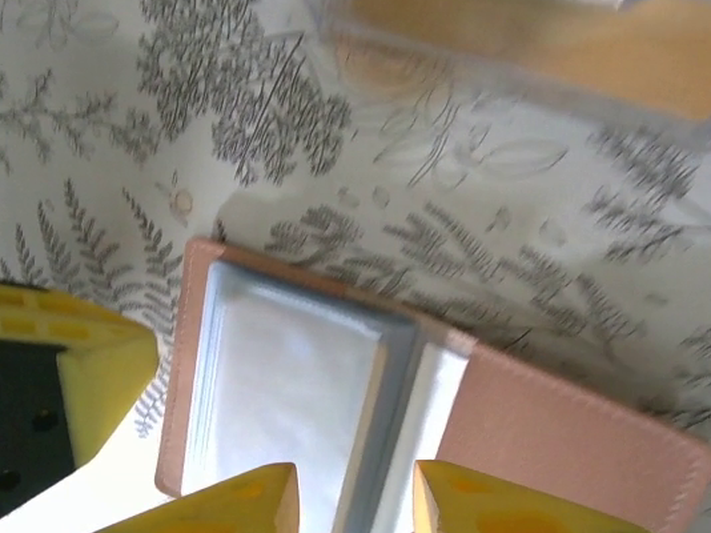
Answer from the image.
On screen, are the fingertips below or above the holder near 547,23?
The fingertips appear below the holder near 547,23 in the picture.

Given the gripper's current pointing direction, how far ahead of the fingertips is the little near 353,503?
About 0.047 m along the axis.

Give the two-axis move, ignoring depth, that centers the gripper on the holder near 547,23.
That's 0.047 m right and 0.077 m up.

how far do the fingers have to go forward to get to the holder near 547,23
Estimated 0.070 m.

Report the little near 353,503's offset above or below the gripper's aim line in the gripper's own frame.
0.055 m down in the tool frame.

